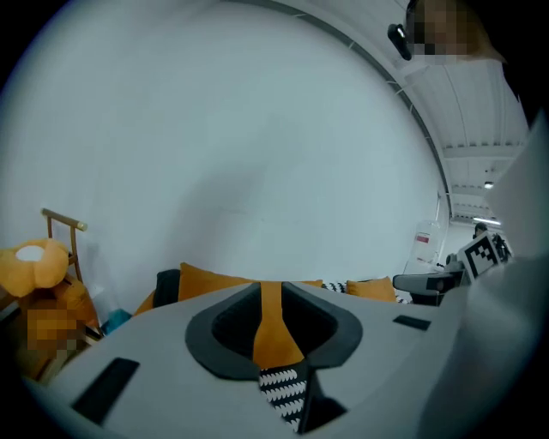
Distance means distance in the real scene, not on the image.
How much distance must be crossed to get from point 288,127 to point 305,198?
0.328m

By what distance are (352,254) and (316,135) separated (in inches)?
27.15

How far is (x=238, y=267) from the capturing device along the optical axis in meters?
0.508

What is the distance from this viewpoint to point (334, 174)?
58.6 centimetres

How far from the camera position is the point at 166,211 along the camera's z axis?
1.342 ft

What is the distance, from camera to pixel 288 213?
0.543 m

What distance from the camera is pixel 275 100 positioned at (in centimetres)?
45.8

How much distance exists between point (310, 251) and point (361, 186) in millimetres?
487

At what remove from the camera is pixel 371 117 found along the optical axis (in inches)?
24.83

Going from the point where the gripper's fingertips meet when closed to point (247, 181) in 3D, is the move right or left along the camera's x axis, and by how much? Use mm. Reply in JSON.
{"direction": "left", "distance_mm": 98}

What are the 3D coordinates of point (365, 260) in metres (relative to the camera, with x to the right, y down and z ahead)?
(0.643, 0.267, 0.743)

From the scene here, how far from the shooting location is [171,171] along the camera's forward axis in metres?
0.396

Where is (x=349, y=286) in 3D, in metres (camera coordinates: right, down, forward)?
(0.427, 0.359, 0.596)

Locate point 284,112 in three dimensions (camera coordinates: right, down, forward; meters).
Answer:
(0.060, -0.483, 0.477)

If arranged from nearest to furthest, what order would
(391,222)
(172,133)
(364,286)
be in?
(172,133)
(364,286)
(391,222)

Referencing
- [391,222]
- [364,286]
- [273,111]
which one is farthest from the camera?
[391,222]

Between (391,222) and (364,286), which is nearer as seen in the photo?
(364,286)

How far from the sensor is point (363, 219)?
686 millimetres

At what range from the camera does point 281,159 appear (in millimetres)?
505

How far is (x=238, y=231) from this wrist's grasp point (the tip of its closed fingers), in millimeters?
406

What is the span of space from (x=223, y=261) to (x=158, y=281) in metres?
0.271

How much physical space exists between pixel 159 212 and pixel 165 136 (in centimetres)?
29.5

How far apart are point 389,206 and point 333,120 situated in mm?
740

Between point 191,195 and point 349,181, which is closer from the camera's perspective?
point 191,195

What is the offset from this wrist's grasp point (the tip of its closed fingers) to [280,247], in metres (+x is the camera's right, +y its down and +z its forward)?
(0.031, 0.061, 0.439)

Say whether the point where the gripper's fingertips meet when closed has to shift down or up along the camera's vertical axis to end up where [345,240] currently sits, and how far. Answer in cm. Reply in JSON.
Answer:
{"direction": "down", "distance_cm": 5.6}

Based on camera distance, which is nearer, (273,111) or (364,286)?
(273,111)
